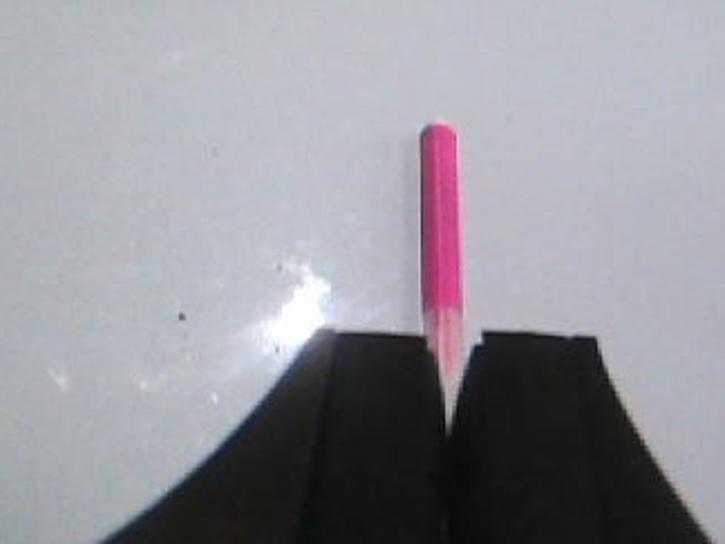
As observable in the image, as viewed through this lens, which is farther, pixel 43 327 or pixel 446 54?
pixel 446 54

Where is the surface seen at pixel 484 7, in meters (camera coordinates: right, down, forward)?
(0.060, -0.130, 0.531)

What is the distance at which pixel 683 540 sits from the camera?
0.281 feet

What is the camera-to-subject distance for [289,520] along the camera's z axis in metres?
0.085

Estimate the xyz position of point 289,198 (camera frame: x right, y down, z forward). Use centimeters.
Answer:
(-3.1, -3.1, 46.6)

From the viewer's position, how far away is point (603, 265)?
441 millimetres

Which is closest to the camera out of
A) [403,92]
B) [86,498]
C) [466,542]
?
[466,542]

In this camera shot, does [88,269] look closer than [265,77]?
Yes

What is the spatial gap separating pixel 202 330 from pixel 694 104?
0.242 meters

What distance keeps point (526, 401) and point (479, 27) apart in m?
0.440

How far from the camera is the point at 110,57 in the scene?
51.9 centimetres

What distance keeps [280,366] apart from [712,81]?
0.243 metres

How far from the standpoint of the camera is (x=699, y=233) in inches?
17.68

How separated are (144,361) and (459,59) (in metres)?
0.203

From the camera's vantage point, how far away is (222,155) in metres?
0.481

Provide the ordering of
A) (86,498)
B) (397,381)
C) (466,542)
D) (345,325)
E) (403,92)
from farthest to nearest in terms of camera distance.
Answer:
(403,92) → (345,325) → (86,498) → (397,381) → (466,542)

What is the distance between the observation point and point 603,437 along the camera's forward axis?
9.9 centimetres

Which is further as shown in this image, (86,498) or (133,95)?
(133,95)

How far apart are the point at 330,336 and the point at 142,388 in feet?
1.022

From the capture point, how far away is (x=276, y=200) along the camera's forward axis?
46.6cm

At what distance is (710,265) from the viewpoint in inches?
17.30

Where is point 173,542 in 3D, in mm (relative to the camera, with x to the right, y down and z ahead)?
(-13, 19, 83)
